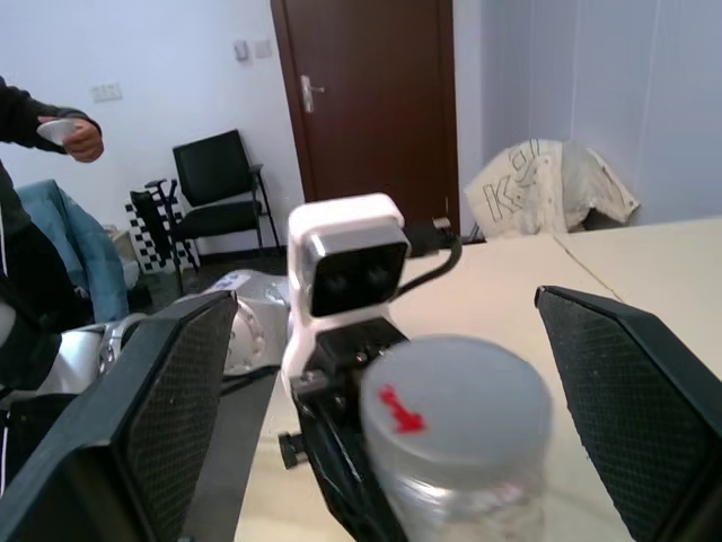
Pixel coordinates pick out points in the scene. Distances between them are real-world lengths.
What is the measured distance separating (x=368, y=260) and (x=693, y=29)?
1051mm

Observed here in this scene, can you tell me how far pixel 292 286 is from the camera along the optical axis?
187 mm

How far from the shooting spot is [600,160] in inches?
47.81

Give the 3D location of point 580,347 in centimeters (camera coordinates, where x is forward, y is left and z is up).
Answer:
(8.5, -4.3, -1.5)

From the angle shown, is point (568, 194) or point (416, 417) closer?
point (416, 417)

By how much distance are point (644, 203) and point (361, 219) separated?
1.153 metres

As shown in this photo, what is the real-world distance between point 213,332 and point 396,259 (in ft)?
0.340

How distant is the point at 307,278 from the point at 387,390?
77 millimetres

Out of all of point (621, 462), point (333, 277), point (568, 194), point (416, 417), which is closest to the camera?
point (621, 462)

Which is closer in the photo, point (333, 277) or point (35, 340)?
point (333, 277)

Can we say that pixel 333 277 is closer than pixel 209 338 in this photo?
No

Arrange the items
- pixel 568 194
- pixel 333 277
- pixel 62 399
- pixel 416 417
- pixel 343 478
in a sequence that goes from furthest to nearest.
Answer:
pixel 568 194 → pixel 62 399 → pixel 333 277 → pixel 343 478 → pixel 416 417

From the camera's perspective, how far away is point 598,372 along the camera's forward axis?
79 millimetres

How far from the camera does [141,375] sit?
0.063m

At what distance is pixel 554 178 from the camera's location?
4.219ft

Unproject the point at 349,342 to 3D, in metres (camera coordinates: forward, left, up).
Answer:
(0.186, 0.002, -0.031)

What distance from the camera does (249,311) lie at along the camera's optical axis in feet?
0.901

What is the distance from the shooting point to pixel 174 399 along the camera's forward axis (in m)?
0.068

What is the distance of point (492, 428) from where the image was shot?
93 mm

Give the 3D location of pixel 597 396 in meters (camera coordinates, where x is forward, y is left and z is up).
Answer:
(0.079, -0.043, -0.023)

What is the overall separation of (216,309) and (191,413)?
0.022 m

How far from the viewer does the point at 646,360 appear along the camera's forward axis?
0.219 ft

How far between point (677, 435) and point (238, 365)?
10.16 inches
